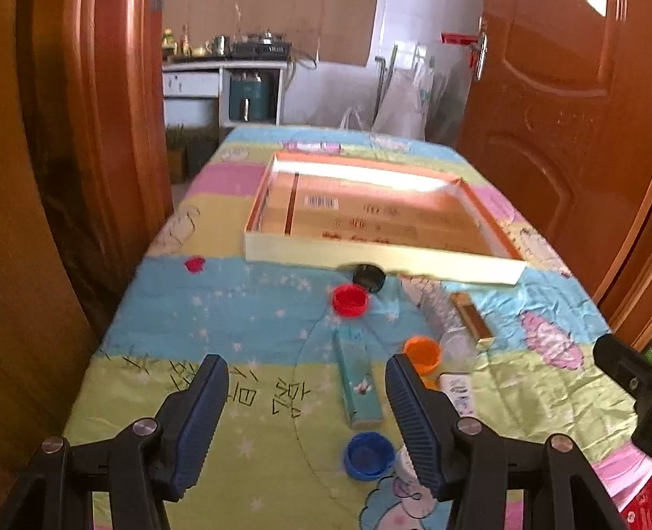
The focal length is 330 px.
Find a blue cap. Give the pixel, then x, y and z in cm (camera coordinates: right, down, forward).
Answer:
[369, 454], at (2.8, 11.4, 17.8)

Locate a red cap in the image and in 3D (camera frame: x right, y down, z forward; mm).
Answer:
(350, 301), at (21, 31, 286)

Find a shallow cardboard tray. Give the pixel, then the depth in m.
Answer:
(383, 260), 0.314 m

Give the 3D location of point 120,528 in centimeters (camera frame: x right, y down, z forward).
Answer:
(-3.7, 4.9, 3.8)

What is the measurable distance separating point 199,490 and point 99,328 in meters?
0.17

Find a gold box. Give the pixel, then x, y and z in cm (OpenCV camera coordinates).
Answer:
(472, 320), at (12.5, 4.6, 26.3)

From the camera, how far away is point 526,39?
677 mm

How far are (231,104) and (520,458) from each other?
196.1 centimetres

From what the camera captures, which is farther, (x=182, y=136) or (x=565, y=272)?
(x=182, y=136)

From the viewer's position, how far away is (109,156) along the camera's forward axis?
0.23 meters

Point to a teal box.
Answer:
[358, 386]

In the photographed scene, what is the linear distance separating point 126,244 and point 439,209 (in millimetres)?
393

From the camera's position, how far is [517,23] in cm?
69.3

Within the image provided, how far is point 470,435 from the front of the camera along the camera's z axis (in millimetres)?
71

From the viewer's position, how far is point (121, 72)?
0.21m

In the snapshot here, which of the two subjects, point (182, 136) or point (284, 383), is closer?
point (284, 383)

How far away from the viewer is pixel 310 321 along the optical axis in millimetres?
264

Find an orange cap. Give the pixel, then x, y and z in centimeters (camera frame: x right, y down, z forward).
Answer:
(422, 352), at (7.4, 6.7, 24.3)

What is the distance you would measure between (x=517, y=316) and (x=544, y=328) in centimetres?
3.6

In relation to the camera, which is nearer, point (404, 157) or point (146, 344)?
point (146, 344)

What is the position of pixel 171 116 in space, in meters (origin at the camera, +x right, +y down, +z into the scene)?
(-0.981, -0.970, 1.836)

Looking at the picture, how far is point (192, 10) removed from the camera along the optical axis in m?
1.58

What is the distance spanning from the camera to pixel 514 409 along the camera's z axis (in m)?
0.21
